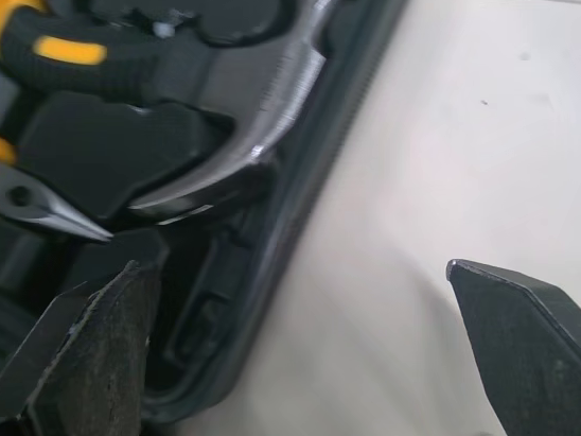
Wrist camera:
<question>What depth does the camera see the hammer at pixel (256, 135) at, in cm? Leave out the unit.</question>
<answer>13.2</answer>
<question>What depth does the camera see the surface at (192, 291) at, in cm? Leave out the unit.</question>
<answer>12.7</answer>
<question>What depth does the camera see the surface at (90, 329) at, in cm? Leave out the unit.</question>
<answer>6.2</answer>
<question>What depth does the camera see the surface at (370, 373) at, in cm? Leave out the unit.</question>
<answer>12.0</answer>
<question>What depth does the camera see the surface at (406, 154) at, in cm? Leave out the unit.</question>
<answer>14.2</answer>
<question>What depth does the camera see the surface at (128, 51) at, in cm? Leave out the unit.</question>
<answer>15.8</answer>
